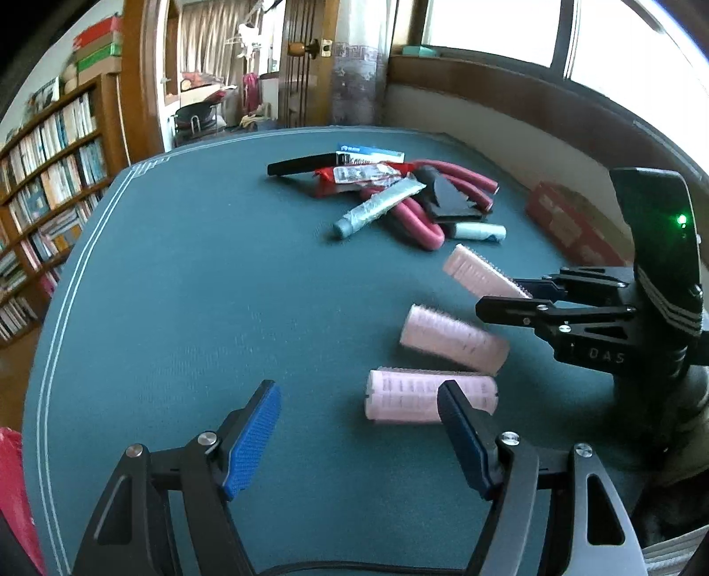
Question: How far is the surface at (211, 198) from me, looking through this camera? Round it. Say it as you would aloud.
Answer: Twenty-six centimetres.

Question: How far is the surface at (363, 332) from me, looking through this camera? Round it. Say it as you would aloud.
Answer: Seventeen centimetres.

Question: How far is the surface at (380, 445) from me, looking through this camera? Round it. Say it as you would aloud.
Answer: Thirteen centimetres.

